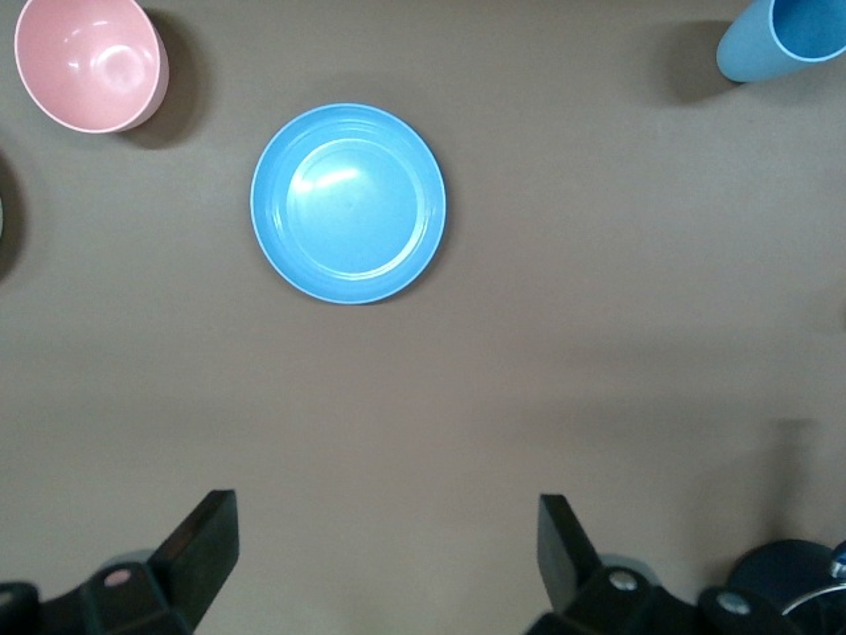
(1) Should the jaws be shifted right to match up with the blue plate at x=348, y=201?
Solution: nope
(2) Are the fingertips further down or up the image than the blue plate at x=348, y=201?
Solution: down
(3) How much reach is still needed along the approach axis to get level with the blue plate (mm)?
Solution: 386 millimetres
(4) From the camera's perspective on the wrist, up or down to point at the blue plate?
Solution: up
